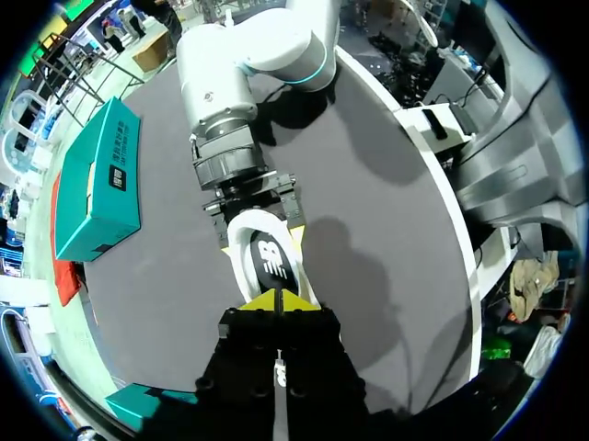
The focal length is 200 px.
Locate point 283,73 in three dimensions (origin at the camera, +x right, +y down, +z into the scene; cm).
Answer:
(-0.6, -19.8, 20.9)

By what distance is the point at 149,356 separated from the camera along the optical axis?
28.7 cm

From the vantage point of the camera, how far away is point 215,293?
30.5 cm

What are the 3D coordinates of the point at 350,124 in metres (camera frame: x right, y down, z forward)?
(0.123, -0.190, 0.341)

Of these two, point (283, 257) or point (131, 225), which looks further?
point (131, 225)

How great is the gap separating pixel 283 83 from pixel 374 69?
4.941 feet

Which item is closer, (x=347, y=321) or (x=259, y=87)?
(x=347, y=321)

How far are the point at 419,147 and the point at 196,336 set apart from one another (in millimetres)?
592

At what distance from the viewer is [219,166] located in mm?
172

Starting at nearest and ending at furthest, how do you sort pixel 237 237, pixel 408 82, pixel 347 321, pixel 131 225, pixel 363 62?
pixel 237 237 < pixel 347 321 < pixel 131 225 < pixel 408 82 < pixel 363 62

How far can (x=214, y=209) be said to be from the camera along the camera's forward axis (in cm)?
25.7

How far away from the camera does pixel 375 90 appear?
0.359 meters

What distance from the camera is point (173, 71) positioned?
449 millimetres

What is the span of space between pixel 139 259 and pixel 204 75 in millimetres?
380

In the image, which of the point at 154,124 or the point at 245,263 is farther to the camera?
the point at 154,124

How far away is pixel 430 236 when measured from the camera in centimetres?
28.9

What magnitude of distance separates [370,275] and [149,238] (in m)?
0.433

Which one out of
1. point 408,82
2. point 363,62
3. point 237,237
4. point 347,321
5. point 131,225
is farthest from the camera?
point 363,62

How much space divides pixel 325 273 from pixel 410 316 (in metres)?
0.186

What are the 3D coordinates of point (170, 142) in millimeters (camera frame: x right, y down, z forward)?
(-277, -182, 374)

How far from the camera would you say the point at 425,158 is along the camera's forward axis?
0.320 m

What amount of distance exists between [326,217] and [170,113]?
1.571 ft

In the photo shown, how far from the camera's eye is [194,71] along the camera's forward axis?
18.0 cm
